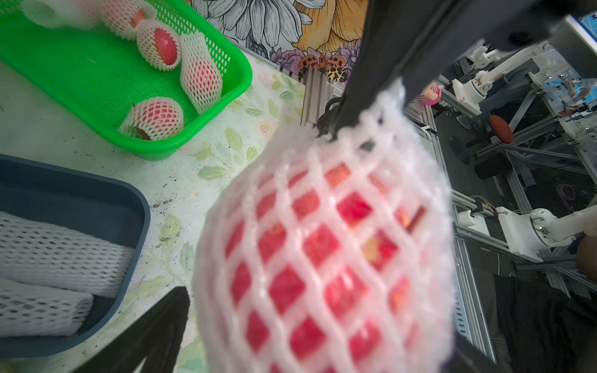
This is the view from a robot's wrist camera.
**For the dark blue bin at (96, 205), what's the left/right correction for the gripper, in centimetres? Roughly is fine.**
27 cm left, more or less.

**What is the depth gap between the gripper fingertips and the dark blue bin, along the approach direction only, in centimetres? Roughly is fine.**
Approximately 18 cm.

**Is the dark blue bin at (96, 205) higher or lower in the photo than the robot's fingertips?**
The dark blue bin at (96, 205) is higher in the photo.

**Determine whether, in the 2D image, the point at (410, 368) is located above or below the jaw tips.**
The point at (410, 368) appears below the jaw tips in the 2D image.

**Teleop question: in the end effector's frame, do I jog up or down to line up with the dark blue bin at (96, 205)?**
It's down in the gripper's frame.

